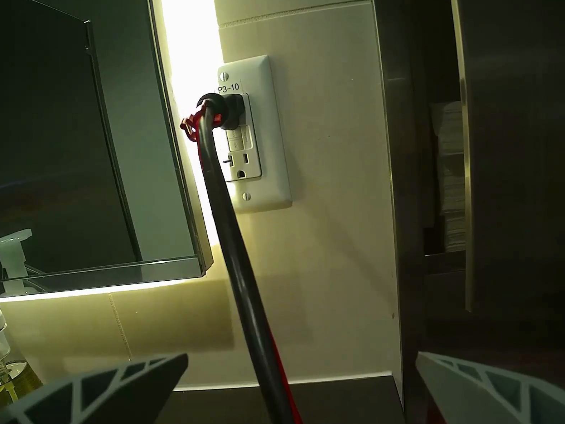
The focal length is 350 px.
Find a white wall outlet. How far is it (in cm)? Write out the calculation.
Location: (252, 155)
Edge pixels: (236, 61), (260, 210)
Apparent size = √((260 − 236)² + (210 − 61)²) = 151 px
Actual size ≈ 12.1 cm
Distance from the camera = focal length × actual size / apparent size = 350 × 12.1 / 151 = 28.0 cm
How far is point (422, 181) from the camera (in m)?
0.28
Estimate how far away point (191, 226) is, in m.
0.25
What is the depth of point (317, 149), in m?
0.28
